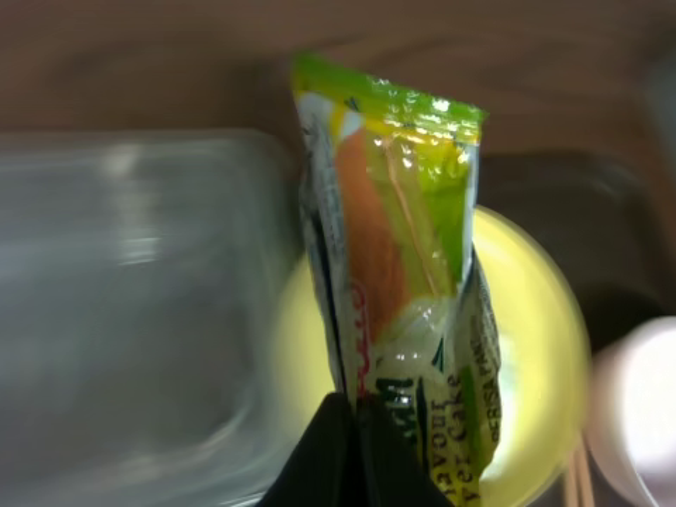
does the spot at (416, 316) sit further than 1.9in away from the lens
Yes
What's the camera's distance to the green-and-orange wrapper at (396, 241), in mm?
107mm
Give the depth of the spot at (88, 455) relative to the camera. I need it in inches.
8.6in
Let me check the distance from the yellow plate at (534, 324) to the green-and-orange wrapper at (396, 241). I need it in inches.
8.8in
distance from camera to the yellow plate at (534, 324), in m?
0.293m
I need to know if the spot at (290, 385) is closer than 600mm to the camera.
Yes
